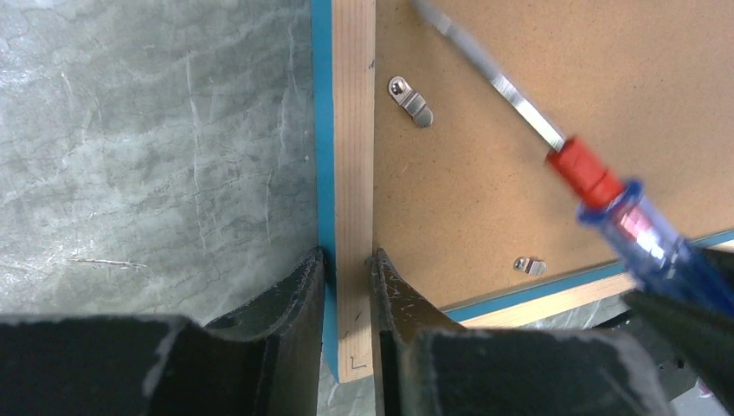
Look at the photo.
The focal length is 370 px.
Seen from the camera, the metal clip @ (410, 100) lies at a depth of 14 centimeters.
The table @ (156, 156) lies at a distance from the metal clip @ (410, 100) of about 9 centimeters.
The depth at the spot at pixel (260, 181) is 13 centimeters.
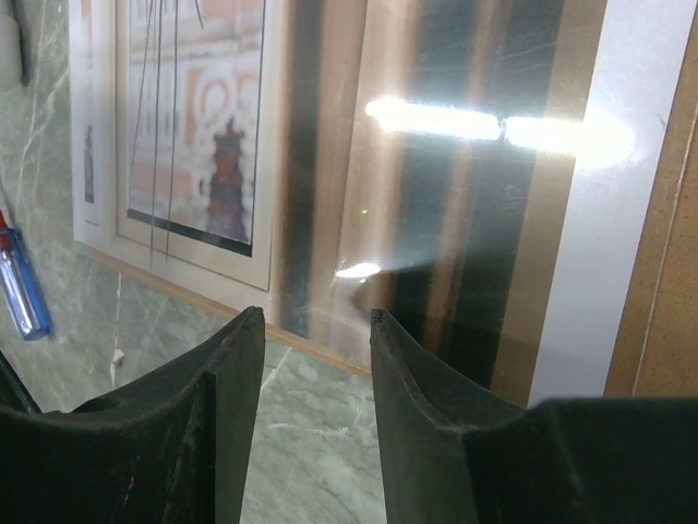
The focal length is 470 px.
Seen from the camera, the spot at pixel (251, 499) lies at a depth of 22 centimeters.
The spot at pixel (530, 235) lies at a distance from the spot at pixel (435, 209) of about 3 centimeters.
The depth at the spot at pixel (3, 102) is 37 centimeters.
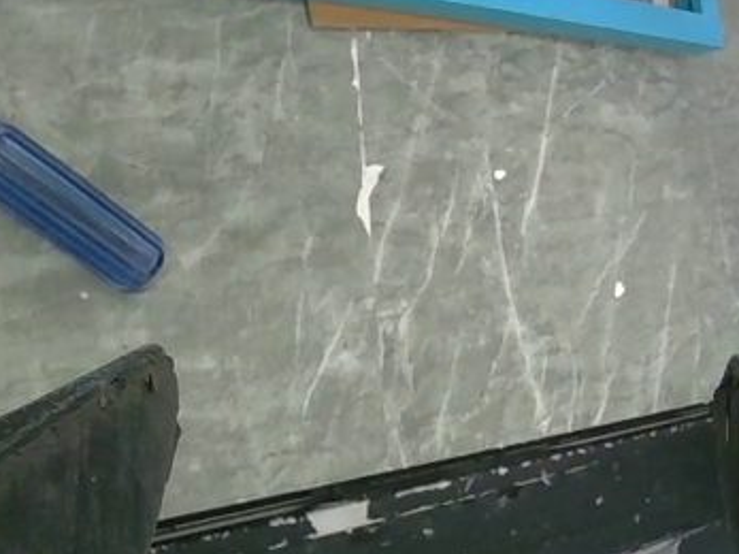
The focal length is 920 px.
Seen from the camera, the screwdriver @ (18, 186) lies at a depth of 31 centimeters.
The screwdriver @ (18, 186) lies at a distance from the plain brown board @ (380, 18) of about 18 centimeters.
The depth at the plain brown board @ (380, 18) is 42 centimeters.
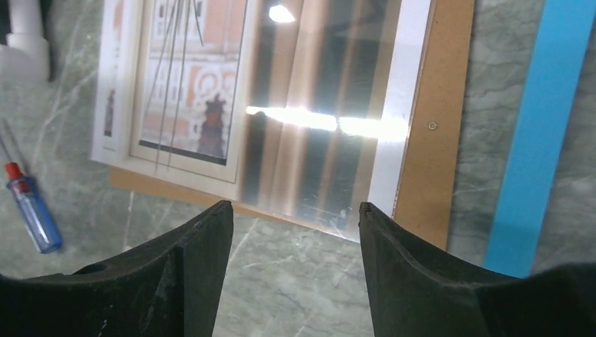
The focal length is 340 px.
Seen from the camera, the board @ (433, 130) lies at a depth of 19 centimeters.
The board @ (433, 130) lies at a distance from the spot at pixel (410, 311) of about 14 centimeters.
The depth at the small blue-handled screwdriver @ (31, 207) is 38 centimeters.
